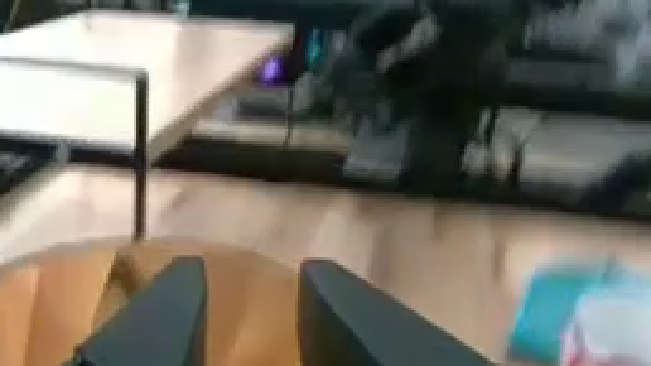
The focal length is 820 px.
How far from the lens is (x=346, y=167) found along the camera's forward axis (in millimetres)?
843

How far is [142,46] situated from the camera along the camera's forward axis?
2.140 ft

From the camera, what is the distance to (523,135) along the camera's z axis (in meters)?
0.857

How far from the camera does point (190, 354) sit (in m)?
0.077

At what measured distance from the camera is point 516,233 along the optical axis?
0.767m

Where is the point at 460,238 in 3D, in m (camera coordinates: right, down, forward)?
(0.113, 0.047, 0.746)

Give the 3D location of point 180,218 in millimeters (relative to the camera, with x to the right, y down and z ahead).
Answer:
(-134, 32, 738)

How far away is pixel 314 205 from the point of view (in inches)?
31.11

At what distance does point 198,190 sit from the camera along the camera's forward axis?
805mm

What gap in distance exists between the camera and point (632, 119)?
2.806 ft

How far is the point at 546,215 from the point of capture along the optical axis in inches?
31.92

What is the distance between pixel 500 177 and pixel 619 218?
0.364 feet

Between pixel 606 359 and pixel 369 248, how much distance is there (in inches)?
14.99

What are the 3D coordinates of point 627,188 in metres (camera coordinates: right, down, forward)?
(0.283, 0.003, 0.849)
